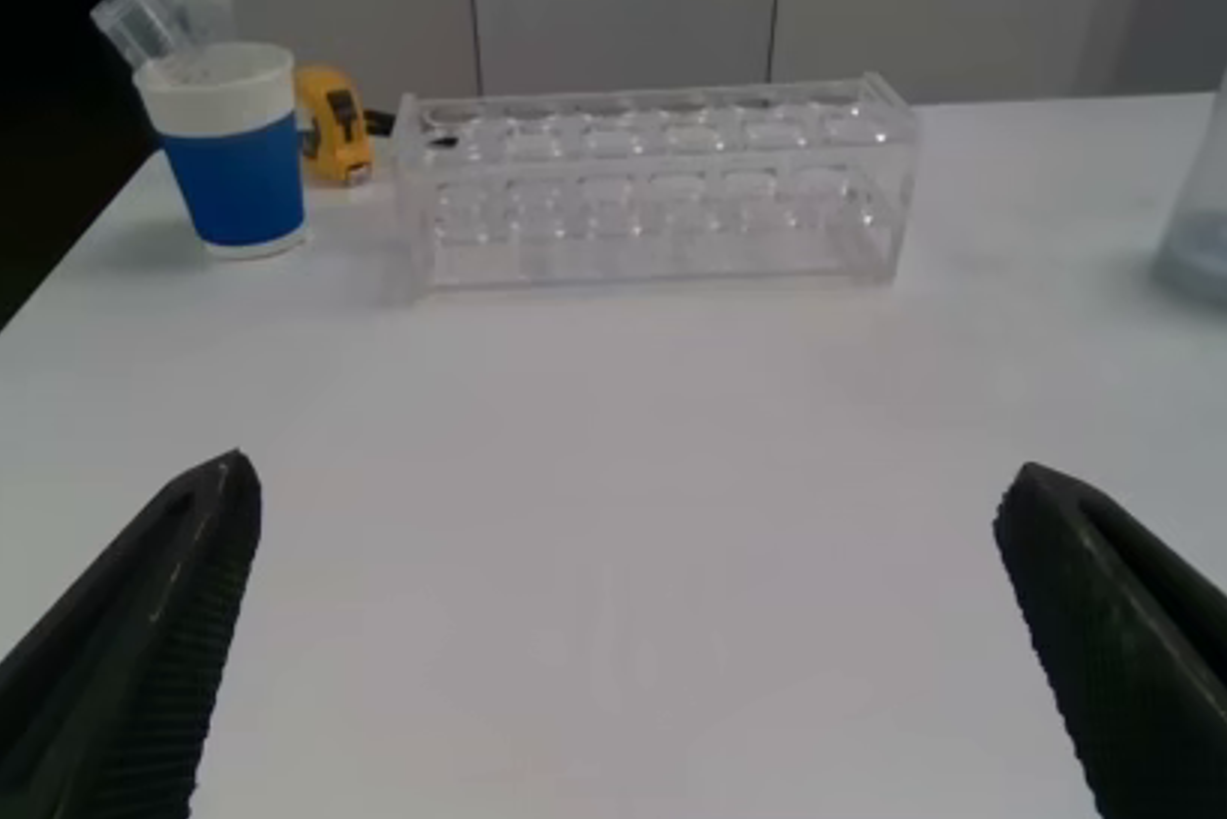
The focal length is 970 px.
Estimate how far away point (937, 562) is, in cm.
31.5
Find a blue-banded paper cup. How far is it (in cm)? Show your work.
Location: (217, 97)
Opposite edges: (212, 47), (227, 256)
Apparent size = √((227 − 212)² + (256 − 47)²) = 210 px
Actual size ≈ 10.6 cm
Distance = focal length × actual size ÷ apparent size = 970 × 10.6 ÷ 210 = 49.0 cm
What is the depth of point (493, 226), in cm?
45.6
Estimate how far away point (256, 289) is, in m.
0.485
